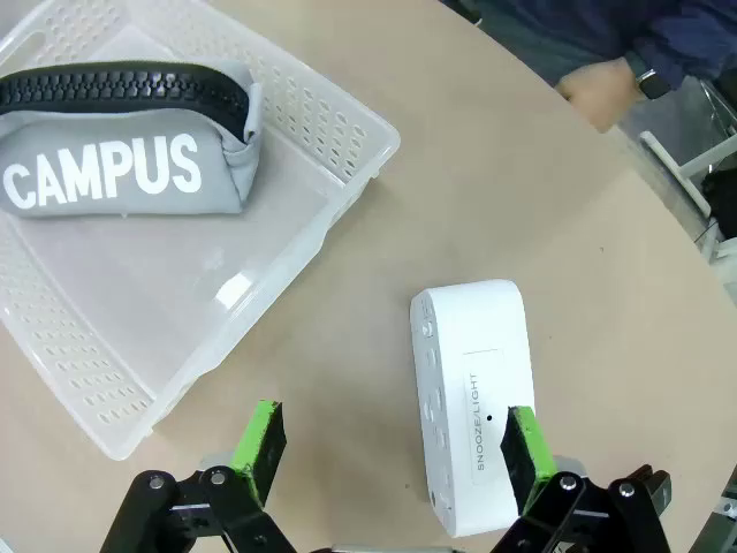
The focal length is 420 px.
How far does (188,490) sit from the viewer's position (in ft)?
0.285

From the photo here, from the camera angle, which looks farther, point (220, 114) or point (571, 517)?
point (220, 114)

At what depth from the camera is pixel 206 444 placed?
0.780ft

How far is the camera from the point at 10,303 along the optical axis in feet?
0.562

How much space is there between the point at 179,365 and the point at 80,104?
16.8 centimetres

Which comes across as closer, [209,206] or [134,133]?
[134,133]

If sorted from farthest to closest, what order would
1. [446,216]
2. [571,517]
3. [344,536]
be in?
[446,216], [344,536], [571,517]

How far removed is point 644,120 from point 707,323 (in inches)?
57.37

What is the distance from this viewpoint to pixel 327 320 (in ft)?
0.855

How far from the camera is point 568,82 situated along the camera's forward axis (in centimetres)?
39.2

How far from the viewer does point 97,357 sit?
0.744ft

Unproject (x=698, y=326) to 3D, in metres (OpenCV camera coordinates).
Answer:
(0.304, 0.039, 0.298)

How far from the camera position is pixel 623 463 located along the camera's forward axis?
26.8 cm

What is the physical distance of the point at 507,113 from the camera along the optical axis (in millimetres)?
305

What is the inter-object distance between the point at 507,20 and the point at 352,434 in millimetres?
436

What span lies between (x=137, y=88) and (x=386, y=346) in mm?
209

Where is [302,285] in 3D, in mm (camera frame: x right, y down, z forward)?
(-42, 0, 262)
